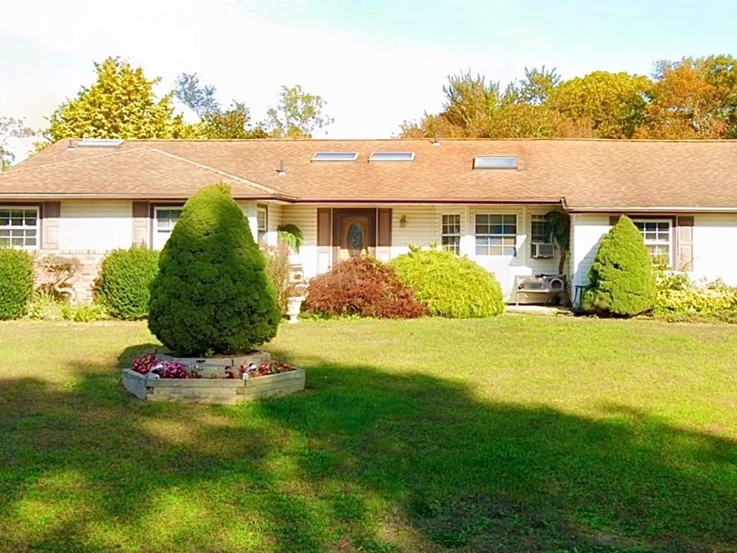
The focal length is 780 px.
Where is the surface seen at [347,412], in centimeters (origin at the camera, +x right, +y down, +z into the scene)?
(-20, 129, 745)

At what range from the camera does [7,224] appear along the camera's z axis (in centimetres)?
1793

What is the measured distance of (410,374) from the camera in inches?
380

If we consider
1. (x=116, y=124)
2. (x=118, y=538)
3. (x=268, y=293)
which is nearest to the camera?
(x=118, y=538)

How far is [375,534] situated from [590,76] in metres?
44.8

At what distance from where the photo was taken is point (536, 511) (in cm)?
495

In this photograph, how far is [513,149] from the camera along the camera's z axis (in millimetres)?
23519

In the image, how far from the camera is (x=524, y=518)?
4.82 meters

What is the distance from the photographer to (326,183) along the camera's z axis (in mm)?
20743

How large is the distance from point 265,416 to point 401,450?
5.46ft

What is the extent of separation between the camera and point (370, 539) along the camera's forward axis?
444cm

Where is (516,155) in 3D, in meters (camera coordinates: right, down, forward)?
(4.28, -3.52, 22.88)

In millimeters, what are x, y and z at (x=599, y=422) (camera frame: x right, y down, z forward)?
(2091, 1318, 7176)

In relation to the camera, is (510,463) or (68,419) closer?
(510,463)

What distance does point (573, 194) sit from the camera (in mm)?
19282

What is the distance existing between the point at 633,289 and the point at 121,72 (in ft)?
86.8

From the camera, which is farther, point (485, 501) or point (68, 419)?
point (68, 419)

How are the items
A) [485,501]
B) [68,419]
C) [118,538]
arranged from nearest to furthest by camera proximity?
[118,538] < [485,501] < [68,419]

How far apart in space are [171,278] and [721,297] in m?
13.2

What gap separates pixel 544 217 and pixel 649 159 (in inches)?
175

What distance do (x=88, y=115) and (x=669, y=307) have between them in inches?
1042

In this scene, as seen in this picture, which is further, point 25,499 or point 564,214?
point 564,214

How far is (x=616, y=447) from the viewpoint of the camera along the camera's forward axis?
6357 mm
